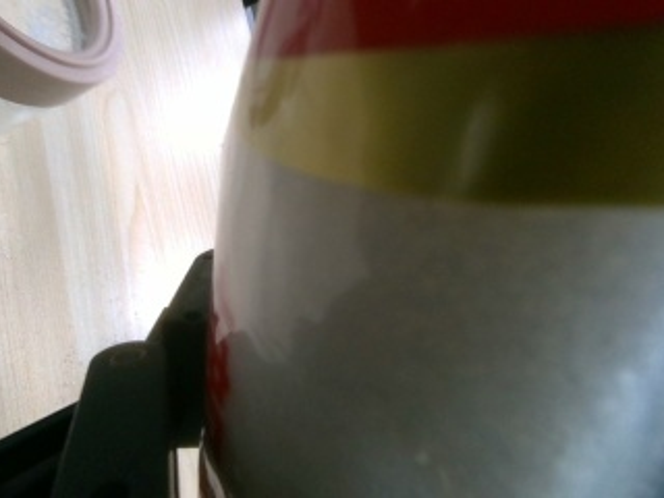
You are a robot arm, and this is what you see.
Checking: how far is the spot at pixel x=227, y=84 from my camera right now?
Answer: Depth: 19.4 in.
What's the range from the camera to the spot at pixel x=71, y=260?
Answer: 8.4 in, roughly.
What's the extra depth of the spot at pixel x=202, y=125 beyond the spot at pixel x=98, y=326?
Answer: That's about 7.3 in.
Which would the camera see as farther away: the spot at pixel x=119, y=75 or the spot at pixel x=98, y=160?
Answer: The spot at pixel x=119, y=75 lies farther out.
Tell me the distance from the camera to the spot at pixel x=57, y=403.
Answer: 7.1 in from the camera.
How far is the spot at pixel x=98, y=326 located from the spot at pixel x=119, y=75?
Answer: About 7.3 in.
